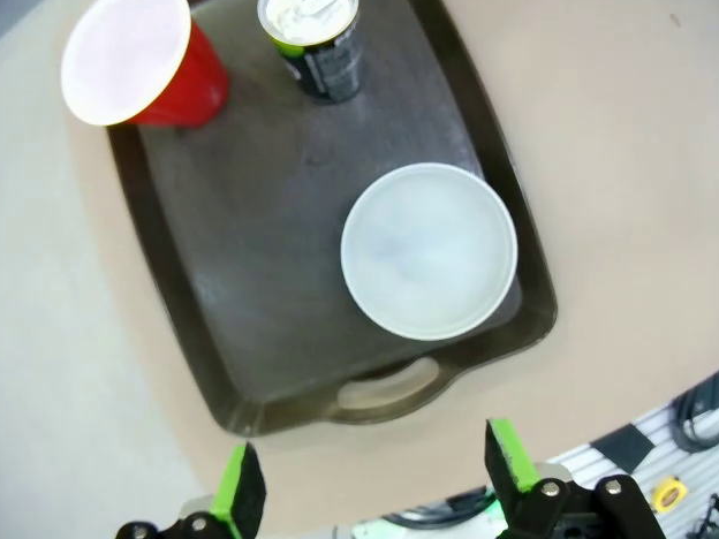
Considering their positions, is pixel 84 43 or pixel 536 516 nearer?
pixel 536 516

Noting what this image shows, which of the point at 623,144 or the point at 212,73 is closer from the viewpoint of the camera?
the point at 212,73

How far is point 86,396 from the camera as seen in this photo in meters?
0.348

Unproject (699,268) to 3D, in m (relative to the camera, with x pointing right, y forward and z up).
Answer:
(0.323, 0.302, 0.003)

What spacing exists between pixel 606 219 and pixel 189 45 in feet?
1.080

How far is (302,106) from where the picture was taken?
0.303m

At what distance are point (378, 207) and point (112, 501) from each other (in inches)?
17.10

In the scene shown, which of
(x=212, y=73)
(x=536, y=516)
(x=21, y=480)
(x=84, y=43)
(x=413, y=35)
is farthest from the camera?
(x=21, y=480)

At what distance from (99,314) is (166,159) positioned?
15.8cm

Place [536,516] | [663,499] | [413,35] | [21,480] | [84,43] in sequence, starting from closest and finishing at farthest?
[536,516] < [84,43] < [413,35] < [21,480] < [663,499]

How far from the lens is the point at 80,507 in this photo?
0.373 meters

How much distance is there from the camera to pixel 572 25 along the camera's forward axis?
28.4 cm

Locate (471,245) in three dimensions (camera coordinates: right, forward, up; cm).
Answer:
(7.8, 28.2, 1.6)

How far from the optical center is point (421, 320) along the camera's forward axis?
27.7cm

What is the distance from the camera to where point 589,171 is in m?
0.299

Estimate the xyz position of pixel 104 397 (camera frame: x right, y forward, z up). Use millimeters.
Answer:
(-252, 346, -126)

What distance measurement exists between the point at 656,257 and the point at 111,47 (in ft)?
1.463

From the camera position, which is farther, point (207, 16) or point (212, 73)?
point (207, 16)

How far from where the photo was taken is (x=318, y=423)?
0.335m

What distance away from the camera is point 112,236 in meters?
0.325

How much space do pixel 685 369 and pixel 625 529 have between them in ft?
1.189

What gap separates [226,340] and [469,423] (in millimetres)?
215

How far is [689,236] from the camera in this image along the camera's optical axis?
0.983 ft
